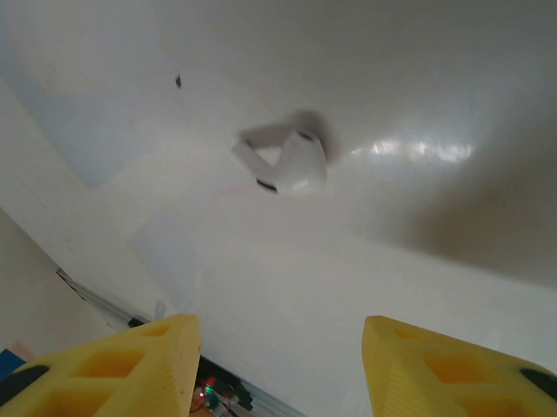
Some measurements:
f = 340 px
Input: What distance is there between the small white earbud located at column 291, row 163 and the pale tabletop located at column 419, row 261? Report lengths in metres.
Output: Around 0.048 metres
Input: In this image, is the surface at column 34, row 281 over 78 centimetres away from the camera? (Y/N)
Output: N
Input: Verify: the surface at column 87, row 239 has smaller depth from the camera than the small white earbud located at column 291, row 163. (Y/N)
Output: N
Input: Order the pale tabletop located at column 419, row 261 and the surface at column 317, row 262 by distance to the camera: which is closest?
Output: The pale tabletop located at column 419, row 261
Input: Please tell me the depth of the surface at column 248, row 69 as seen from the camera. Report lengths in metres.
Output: Around 0.087 metres
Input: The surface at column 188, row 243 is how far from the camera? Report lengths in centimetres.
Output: Around 18.4 centimetres
